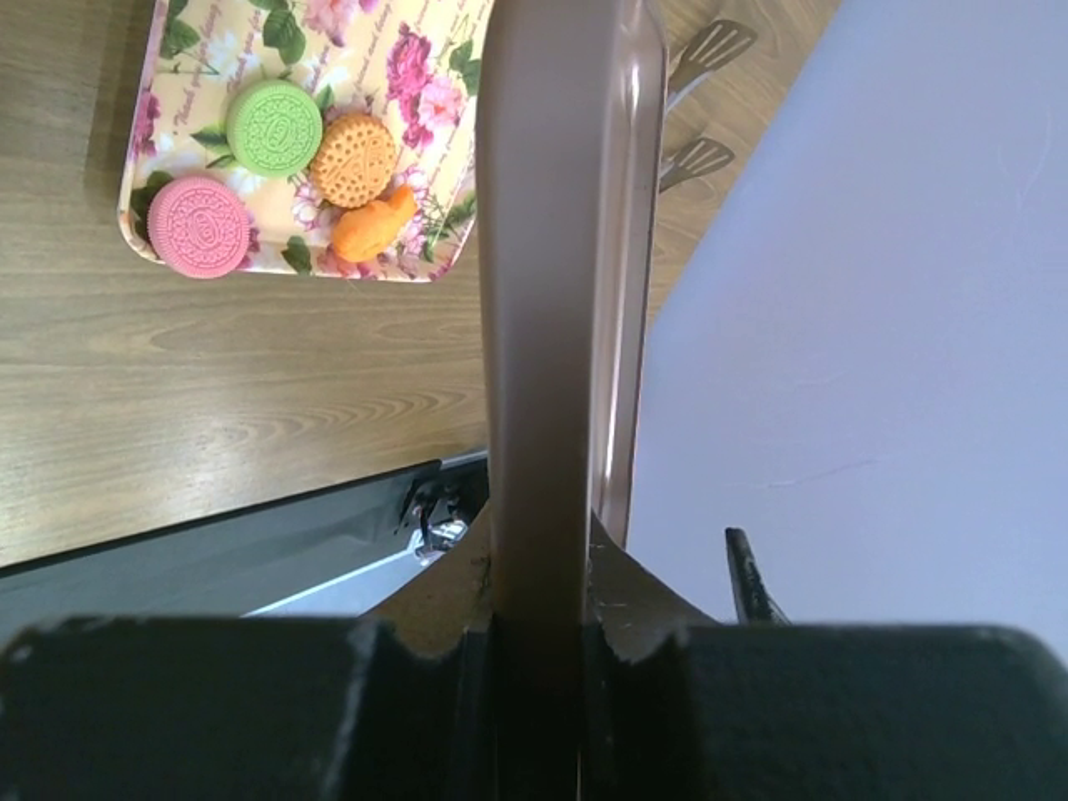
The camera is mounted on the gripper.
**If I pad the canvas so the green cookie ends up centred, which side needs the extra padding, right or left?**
Left

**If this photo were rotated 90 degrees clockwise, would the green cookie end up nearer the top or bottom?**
Top

